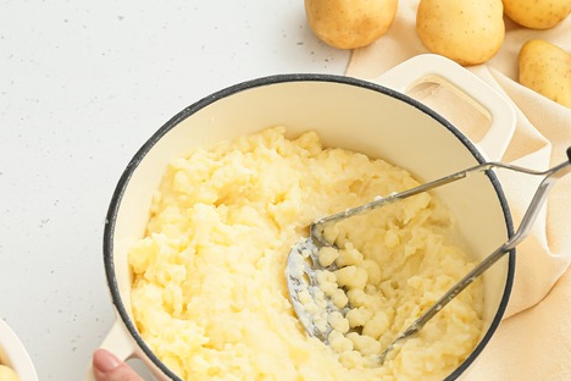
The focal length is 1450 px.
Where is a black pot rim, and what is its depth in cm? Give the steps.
Location: (242, 88)
Edge pixels: (110, 209), (509, 293)
Size in pixels = √((509 - 110)² + (293 - 209)²) = 408 px
Physical size ≈ 23.9 cm
Depth = focal length · physical size / size in pixels = 1450 · 23.9 / 408 = 84.9 cm
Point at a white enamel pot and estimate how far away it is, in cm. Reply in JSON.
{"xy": [341, 128], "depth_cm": 96.7}
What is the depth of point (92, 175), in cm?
100.7
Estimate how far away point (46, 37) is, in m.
1.05
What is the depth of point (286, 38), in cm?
107.5
